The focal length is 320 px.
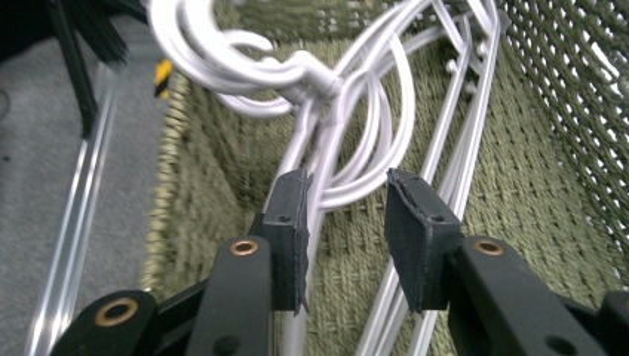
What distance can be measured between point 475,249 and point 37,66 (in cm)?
145.0

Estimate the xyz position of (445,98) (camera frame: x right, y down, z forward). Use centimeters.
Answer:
(11.1, -6.6, 26.9)

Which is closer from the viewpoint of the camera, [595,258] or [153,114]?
[595,258]

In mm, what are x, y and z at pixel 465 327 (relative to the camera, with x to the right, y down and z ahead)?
(33, 32, 68)

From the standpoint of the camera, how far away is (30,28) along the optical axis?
93.3cm

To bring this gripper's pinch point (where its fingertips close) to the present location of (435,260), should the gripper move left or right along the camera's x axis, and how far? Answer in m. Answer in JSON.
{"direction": "right", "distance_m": 0.018}

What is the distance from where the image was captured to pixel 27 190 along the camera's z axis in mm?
881

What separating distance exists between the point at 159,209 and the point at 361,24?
264 mm

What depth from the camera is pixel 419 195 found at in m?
0.089

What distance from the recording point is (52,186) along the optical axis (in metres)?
0.890

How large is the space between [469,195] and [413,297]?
17.7 centimetres

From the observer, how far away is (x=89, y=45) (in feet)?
3.324

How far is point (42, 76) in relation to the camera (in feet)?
3.461

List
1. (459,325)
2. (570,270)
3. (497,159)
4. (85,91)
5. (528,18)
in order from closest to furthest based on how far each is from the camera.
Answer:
(459,325)
(570,270)
(497,159)
(528,18)
(85,91)

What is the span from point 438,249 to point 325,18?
271 millimetres

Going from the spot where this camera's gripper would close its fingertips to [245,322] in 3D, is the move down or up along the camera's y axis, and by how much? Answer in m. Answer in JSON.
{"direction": "down", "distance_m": 0.016}

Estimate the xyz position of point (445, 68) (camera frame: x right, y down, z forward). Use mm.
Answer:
(120, -98, 290)

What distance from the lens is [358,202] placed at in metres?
0.233

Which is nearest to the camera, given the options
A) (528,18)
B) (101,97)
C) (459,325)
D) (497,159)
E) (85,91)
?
(459,325)

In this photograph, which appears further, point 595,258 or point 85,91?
point 85,91

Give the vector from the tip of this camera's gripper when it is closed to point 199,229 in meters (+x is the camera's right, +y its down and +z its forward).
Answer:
(-0.061, 0.016, 0.029)

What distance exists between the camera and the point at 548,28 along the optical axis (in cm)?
25.2

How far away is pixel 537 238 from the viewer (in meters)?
0.219

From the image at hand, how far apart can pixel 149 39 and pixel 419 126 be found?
1180 millimetres

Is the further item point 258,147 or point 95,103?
point 95,103

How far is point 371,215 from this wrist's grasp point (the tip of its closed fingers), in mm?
122

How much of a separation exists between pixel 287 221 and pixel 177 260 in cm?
6.1
